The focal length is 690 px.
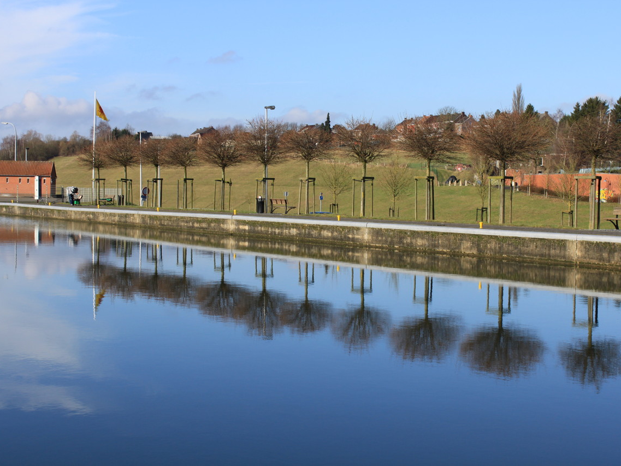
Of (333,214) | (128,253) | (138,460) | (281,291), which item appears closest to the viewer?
(138,460)

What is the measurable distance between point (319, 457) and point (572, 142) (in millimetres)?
36030

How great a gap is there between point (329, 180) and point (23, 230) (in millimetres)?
28111

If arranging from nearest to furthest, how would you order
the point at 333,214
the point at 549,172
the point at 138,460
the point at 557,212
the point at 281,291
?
the point at 138,460 → the point at 281,291 → the point at 333,214 → the point at 557,212 → the point at 549,172

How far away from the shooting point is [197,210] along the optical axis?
41702mm

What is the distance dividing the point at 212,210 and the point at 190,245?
14.6 m

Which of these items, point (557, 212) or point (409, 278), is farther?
point (557, 212)

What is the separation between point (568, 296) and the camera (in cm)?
1523

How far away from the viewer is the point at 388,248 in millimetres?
25329

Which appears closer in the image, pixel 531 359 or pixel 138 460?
pixel 138 460

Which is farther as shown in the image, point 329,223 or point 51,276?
point 329,223

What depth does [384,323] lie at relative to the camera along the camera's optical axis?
12.2 meters

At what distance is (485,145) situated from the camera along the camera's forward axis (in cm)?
2848

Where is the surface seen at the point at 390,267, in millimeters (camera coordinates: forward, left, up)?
(20116, -2336, -1017)

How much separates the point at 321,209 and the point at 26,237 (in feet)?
89.7

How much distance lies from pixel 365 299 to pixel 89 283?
22.1 feet

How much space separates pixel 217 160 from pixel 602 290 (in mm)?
29449

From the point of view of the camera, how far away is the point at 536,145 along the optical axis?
28.1 meters

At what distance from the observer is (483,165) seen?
4681 centimetres

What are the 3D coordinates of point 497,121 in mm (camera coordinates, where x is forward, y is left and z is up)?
(28448, -7720, 4592)

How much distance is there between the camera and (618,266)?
19.5 metres

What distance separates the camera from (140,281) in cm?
1700

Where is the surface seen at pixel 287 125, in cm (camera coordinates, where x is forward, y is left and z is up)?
(4242, 140, 659)
